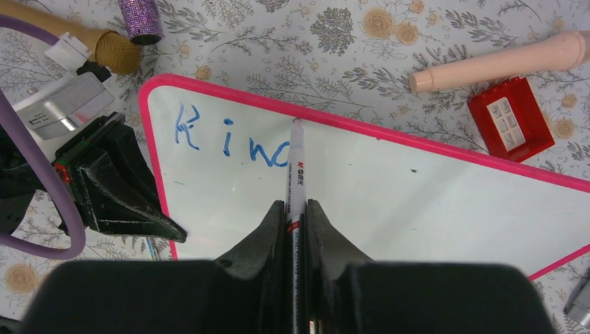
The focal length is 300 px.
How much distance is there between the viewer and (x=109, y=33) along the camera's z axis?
343 millimetres

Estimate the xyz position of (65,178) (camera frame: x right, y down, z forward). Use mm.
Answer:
(-175, 6, 224)

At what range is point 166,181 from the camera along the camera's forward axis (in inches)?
9.82

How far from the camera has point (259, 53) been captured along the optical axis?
1.280ft

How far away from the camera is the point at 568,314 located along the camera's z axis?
0.430m

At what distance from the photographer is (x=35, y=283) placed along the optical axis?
39.2 centimetres

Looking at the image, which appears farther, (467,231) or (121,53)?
(121,53)

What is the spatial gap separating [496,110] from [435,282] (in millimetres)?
467

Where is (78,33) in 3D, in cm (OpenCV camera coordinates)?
(-25.2, -15.8, 34.1)

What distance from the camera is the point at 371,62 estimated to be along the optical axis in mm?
399

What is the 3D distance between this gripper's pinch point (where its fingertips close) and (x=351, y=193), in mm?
89

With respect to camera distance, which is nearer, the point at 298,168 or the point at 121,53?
the point at 298,168

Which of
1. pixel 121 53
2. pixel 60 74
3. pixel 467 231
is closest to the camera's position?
pixel 467 231

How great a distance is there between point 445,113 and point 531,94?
0.338 feet

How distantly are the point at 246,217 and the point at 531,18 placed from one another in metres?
0.465

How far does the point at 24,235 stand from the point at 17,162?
21.5cm

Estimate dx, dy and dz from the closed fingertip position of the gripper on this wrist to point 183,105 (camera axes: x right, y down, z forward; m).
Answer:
(-0.071, -0.059, 0.040)

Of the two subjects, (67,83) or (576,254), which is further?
(576,254)

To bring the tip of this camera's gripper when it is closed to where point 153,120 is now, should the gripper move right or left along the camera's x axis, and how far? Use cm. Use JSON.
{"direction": "left", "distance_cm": 9.7}

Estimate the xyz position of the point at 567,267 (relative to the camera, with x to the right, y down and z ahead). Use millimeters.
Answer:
(390, 140, 430)

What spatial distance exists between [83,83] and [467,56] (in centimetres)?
43.8

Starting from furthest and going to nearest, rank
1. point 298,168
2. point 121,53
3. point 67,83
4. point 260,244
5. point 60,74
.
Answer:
point 60,74 → point 121,53 → point 67,83 → point 298,168 → point 260,244

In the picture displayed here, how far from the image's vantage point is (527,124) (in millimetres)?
406

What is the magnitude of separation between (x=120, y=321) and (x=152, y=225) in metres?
0.290

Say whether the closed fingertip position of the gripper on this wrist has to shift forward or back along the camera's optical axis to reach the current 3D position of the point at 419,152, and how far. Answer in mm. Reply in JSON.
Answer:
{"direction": "forward", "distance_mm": 43}

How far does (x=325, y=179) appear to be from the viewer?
221 mm

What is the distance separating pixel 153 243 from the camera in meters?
0.394
